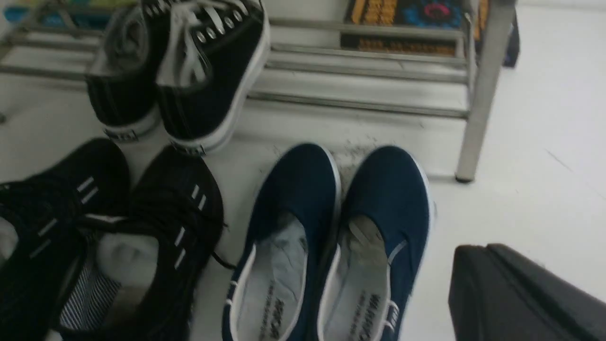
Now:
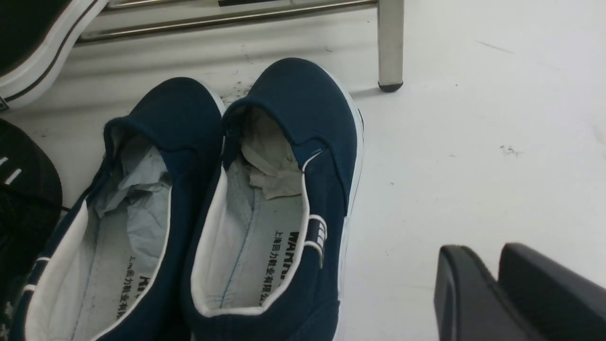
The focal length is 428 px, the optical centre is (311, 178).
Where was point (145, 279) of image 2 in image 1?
[278, 300]
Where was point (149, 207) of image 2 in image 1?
[286, 250]
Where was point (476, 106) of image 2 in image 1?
[526, 215]
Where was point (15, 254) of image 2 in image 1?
[199, 258]
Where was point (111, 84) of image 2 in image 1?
[254, 117]
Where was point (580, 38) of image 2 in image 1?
out of view
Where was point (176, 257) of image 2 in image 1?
[308, 304]
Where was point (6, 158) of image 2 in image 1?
[198, 186]
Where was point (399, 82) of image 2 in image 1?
[471, 179]
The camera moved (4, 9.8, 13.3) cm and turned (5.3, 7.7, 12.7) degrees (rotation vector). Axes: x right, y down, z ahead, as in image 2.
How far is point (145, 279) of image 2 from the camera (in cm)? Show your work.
In image 1: (278, 300)
Lens distortion: small
Without the rotation = (278, 300) rotated by (-5.3, -7.7, -12.7) degrees = (251, 357)
Shift in x = 251 - 145 = 106 px
Pixels from centre = 251 - 311 = -60 px
Depth = (focal length · move right - pixels from centre · move ahead) / shift = (428 · 4 - (-60) · 13.3) / 106 = (1712 - (-798)) / 106 = 2510 / 106 = 23.7 cm
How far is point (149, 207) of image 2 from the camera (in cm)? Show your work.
In image 1: (286, 250)
Lens distortion: small
Without the rotation = (286, 250) rotated by (-5.3, -7.7, -12.7) degrees = (248, 303)
Shift in x = 248 - 149 = 99 px
Pixels from centre = 248 - 311 = -63 px
Depth = (focal length · move right - pixels from centre · move ahead) / shift = (428 · 4 - (-63) · 13.3) / 99 = (1712 - (-837.9)) / 99 = 2549.9 / 99 = 25.8 cm
